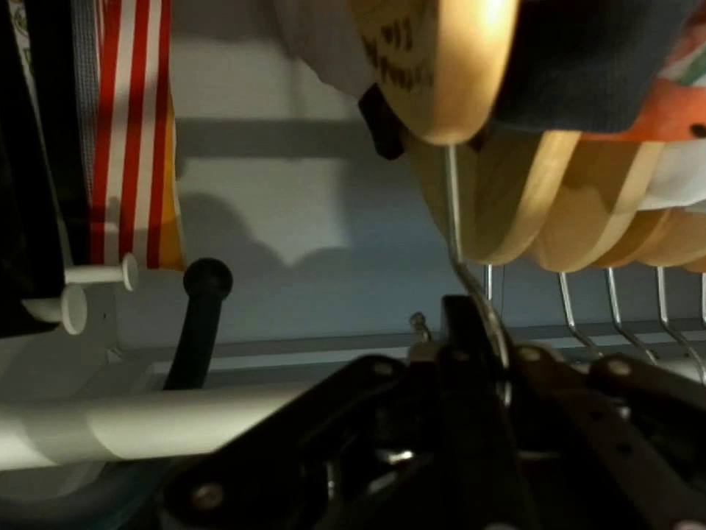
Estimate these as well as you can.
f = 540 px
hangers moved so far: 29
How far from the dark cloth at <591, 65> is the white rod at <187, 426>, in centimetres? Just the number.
18.3
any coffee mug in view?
No, no mug in view.
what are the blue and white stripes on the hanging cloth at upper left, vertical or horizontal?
Vertical, but they're red and white, not blue.
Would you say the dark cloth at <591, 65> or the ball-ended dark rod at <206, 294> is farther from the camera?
ball-ended dark rod
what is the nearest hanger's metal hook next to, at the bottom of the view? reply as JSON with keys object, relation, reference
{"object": "metal hanger hook", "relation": "next to", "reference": "black gripper"}
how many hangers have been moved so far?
29 hangers have been moved so far.
